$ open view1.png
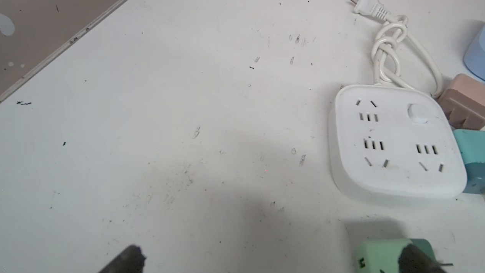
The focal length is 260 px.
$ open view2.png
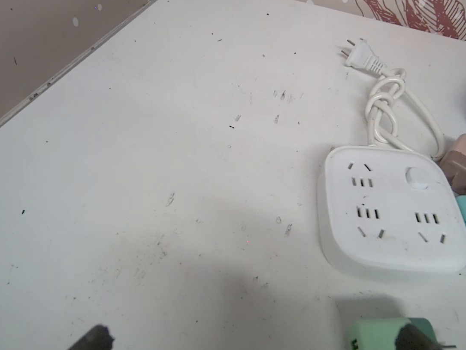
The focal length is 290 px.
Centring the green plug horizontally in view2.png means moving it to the left.
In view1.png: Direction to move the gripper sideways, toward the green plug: right.
